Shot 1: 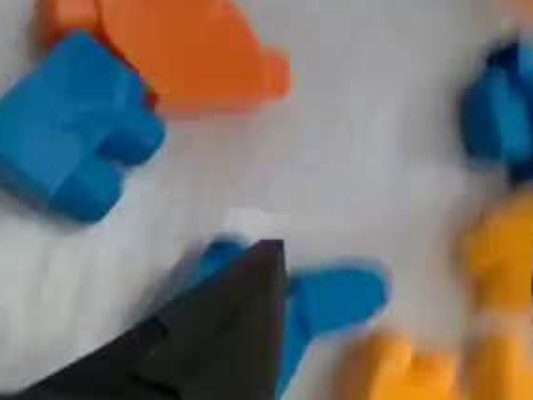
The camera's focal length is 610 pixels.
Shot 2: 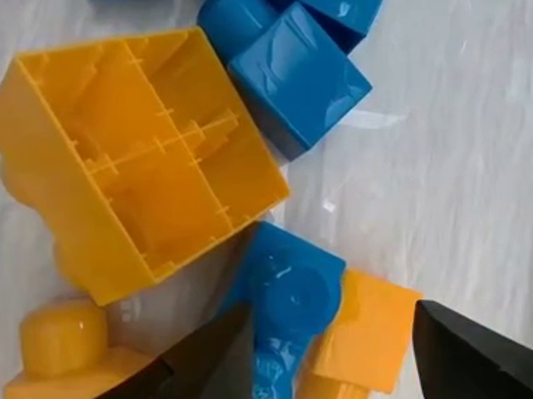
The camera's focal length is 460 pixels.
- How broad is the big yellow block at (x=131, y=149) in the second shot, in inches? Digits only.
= 3.0
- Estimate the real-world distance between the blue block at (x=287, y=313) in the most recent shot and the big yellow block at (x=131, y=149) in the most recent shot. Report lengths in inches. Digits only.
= 2.5
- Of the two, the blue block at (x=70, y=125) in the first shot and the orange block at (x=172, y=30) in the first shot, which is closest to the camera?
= blue block
